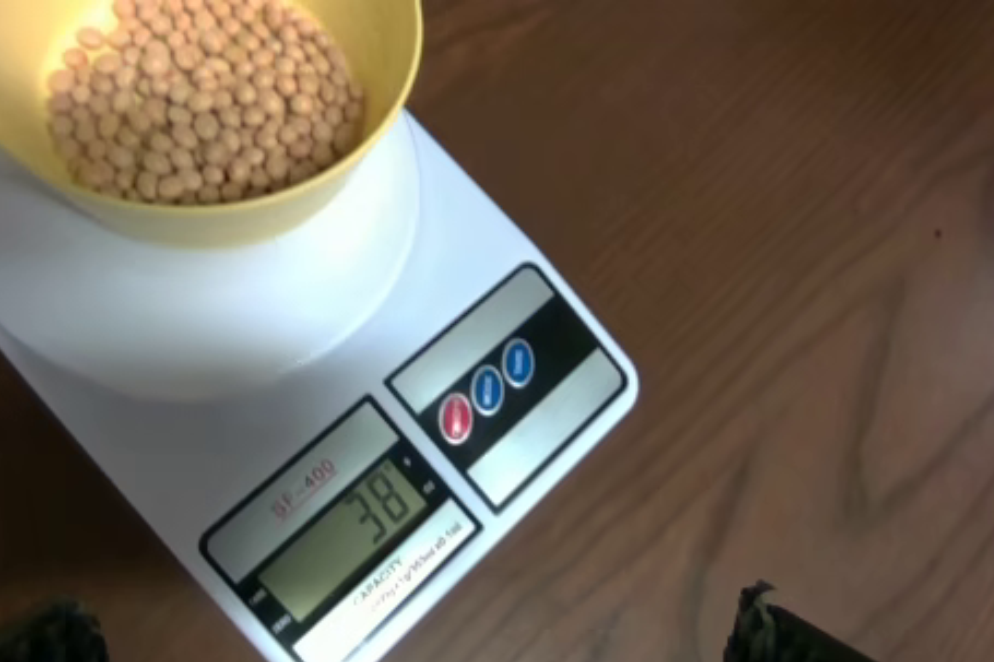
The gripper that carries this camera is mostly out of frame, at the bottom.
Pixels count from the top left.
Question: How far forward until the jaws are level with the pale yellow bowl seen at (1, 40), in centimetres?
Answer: It's 13.5 centimetres.

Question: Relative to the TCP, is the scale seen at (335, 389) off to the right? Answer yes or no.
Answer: No

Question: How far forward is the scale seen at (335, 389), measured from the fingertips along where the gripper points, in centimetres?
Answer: Estimated 12.5 centimetres.

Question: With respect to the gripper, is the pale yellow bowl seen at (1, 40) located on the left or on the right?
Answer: left

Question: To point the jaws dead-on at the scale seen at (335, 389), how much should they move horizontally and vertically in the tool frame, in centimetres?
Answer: It's 2.6 centimetres left and 2.2 centimetres down.

